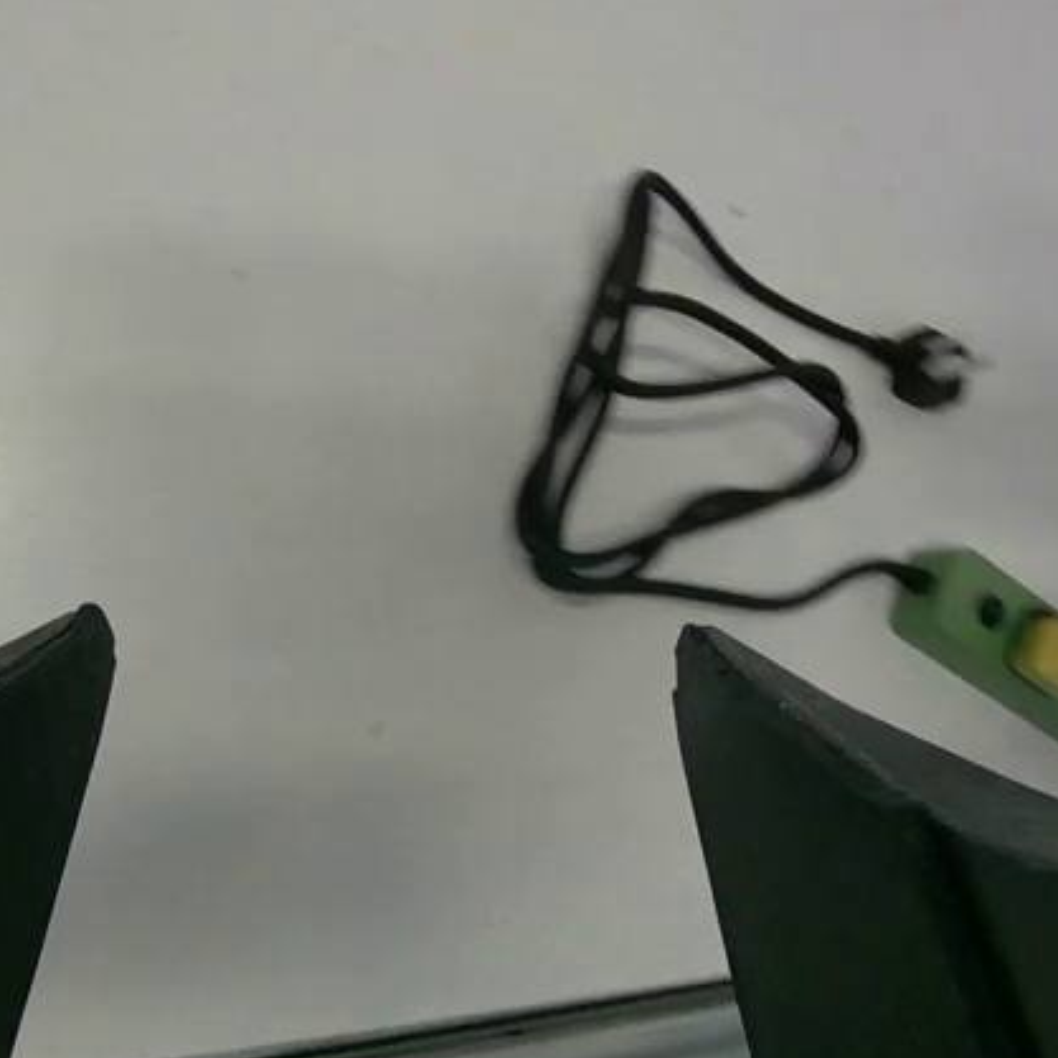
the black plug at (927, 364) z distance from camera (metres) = 0.484
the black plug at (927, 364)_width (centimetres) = 4.2
